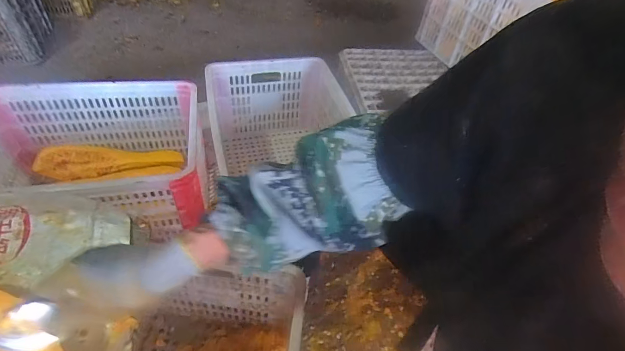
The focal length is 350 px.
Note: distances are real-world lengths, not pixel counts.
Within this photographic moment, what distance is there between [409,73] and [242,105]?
1.774 feet

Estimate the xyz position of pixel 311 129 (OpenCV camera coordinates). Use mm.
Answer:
(-4, -165, 1250)

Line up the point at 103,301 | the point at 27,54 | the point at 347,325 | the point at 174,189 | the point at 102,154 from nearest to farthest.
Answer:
the point at 103,301 → the point at 174,189 → the point at 347,325 → the point at 102,154 → the point at 27,54

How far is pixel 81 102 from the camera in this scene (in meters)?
0.88

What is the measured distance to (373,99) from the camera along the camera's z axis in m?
1.00

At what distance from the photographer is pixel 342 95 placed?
0.99 meters

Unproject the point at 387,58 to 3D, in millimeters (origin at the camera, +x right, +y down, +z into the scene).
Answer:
(244, -378, 1140)

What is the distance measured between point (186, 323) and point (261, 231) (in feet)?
1.87

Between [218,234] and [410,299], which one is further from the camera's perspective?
[410,299]

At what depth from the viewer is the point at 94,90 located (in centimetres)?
86.8

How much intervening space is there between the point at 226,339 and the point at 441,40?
3.518ft

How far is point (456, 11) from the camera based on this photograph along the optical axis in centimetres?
106.6

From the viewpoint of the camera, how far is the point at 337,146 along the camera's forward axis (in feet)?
1.07

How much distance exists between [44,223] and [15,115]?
0.54 meters

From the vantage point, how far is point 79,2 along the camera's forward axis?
58.03 inches

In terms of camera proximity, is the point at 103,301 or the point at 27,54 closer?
the point at 103,301

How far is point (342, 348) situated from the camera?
78.9 cm

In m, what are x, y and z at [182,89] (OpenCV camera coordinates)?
(-0.334, -0.222, 0.906)

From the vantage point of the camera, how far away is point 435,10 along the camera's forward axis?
112.7 cm

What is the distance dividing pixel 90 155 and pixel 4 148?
187 mm

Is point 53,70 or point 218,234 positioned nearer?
point 218,234

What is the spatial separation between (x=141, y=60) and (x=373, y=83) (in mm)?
993

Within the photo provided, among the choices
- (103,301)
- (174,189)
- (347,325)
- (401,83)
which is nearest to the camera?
(103,301)
